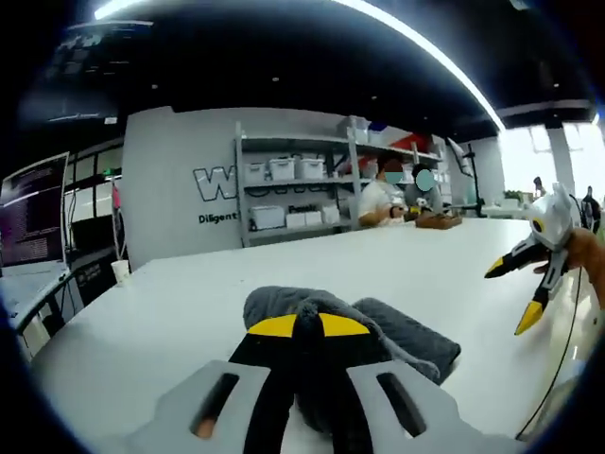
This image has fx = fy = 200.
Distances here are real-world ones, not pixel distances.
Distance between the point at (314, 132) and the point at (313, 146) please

0.48 metres

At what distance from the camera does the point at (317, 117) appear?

3.09 metres

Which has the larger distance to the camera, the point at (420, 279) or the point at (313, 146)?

the point at (313, 146)

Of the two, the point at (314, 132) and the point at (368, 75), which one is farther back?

the point at (314, 132)

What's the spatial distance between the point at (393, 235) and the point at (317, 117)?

2.86 metres

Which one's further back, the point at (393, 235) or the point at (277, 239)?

the point at (277, 239)

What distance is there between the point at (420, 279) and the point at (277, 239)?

2.50 metres

